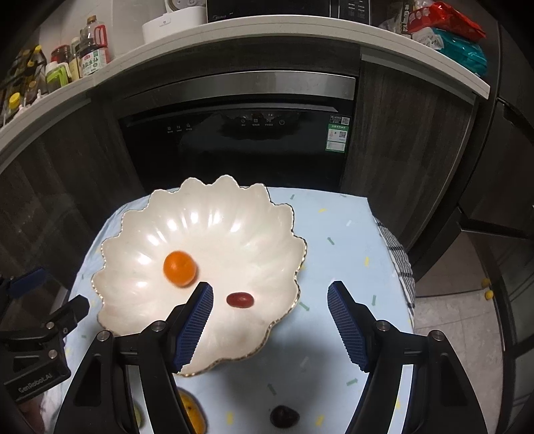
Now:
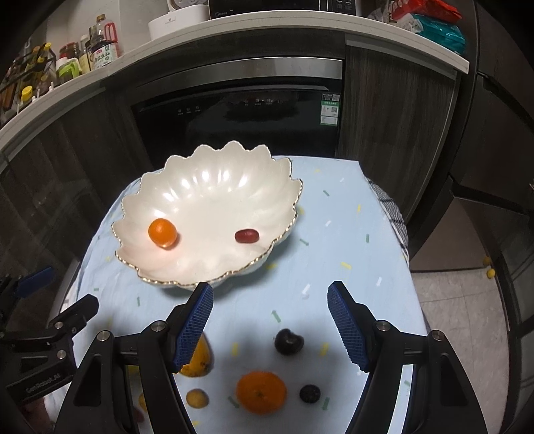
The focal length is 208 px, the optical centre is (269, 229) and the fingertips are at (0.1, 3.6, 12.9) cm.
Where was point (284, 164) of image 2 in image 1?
[285, 211]
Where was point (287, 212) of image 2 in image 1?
[287, 276]
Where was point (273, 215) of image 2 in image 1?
[270, 275]
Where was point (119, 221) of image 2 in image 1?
[99, 272]
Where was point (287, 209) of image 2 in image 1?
[288, 272]
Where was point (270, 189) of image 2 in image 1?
[267, 239]
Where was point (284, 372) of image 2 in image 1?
out of view
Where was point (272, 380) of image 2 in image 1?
out of view
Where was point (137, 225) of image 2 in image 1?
[119, 273]
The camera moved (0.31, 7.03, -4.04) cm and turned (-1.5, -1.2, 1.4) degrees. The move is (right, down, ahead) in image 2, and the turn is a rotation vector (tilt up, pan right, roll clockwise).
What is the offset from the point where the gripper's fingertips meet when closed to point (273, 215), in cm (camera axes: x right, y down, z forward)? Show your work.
Match in image 1: (270, 275)
Lens distortion: small
Corrected for the turn = (270, 275) rotated by (1.5, 1.2, -1.4) degrees = (275, 269)
Parallax in y = 269 − 215 = 54 px
Pixels from centre = 269 − 229 = 40 px
Depth = (focal length × move down − pixels from centre × move ahead) ÷ parallax = (208 × 7.03 − 40 × (-4.04)) ÷ 54 = (1462.24 − (-161.6)) ÷ 54 = 1623.84 ÷ 54 = 30.1 cm
Right of the camera = (x − centre x) × depth ÷ focal length = (273 − 269) × 30.1 ÷ 208 = 0.6 cm
Down from the camera = (y − centre y) × depth ÷ focal length = (215 − 229) × 30.1 ÷ 208 = -2.0 cm
From the fingertips = (right, down, depth) − fingertips = (0.6, -2.0, 30.1) − (0.1, 3.6, 12.9) = (0.5, -5.6, 17.2) cm
Between the fingers? no
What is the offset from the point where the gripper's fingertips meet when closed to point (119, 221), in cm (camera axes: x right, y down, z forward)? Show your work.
Match in image 1: (99, 272)
Lens distortion: too large to triangulate
Depth ≈ 25.3 cm
Right of the camera ≈ -22.6 cm
Down from the camera ≈ -1.2 cm
From the fingertips = (right, down, depth) − fingertips = (-22.6, -1.2, 25.3) − (0.1, 3.6, 12.9) = (-22.7, -4.8, 12.4) cm
Between the fingers? no
